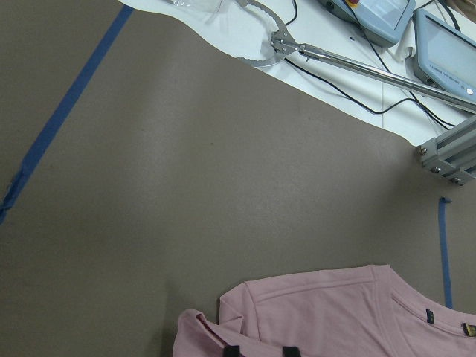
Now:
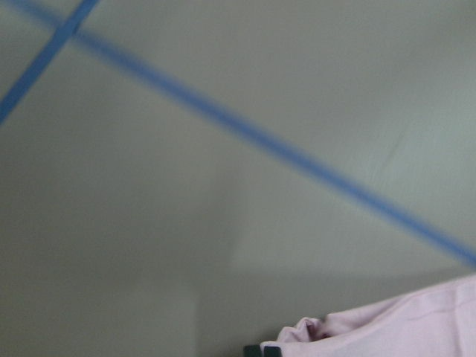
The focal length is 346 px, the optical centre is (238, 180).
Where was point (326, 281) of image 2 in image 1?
out of view
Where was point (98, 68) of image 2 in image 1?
out of view
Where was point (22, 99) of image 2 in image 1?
out of view
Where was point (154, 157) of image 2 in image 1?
out of view
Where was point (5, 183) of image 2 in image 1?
out of view
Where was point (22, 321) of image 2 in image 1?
out of view
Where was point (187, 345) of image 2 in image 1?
out of view
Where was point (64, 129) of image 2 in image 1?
out of view
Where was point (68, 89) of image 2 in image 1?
out of view
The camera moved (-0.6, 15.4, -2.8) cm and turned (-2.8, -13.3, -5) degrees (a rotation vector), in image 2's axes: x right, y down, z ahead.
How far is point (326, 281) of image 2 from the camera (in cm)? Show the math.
Same point in image 1: out of view, so can't triangulate
Depth by eye ≈ 23.8 cm
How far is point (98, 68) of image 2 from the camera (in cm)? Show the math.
Same point in image 1: out of view, so can't triangulate
Depth by eye ≈ 25.4 cm
